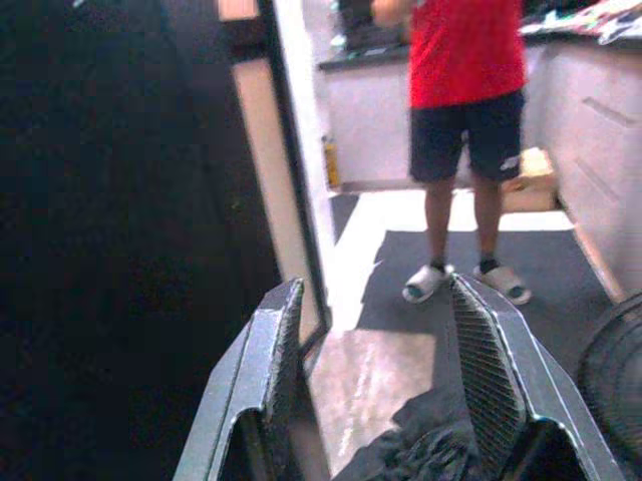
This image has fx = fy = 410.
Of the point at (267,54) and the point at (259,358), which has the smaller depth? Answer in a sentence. The point at (259,358) is closer.
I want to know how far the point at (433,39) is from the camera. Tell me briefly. Estimated at 108.1 cm.
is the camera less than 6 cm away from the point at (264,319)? No
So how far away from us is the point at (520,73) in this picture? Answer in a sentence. The camera is 110.5 cm from the point at (520,73).
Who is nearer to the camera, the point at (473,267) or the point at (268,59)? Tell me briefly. The point at (268,59), I think.
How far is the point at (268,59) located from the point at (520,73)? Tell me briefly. roughly 68.3 cm
